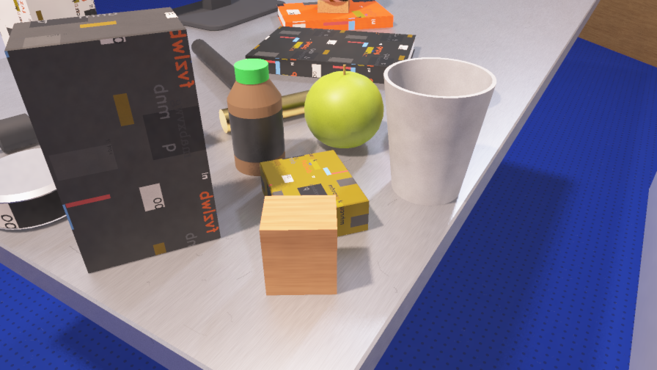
Of the book at (351, 20) and the cup at (434, 125), the camera is closer to the cup.
Out of the bottle at (255, 117) and the point at (612, 137), the one further from the camera is the point at (612, 137).
From the viewpoint of this photo, the point at (280, 288) is 33.5 centimetres away.
The range offset of the point at (205, 86) beyond the point at (131, 84) is 35.7 centimetres.
In this image, the depth of the point at (577, 298) is roughly 138.0 centimetres.
A straight line from the point at (577, 298) to the book at (351, 20) would be 104.0 centimetres long.
Of the point at (166, 147) and the point at (12, 114), the more remote from the camera is the point at (12, 114).
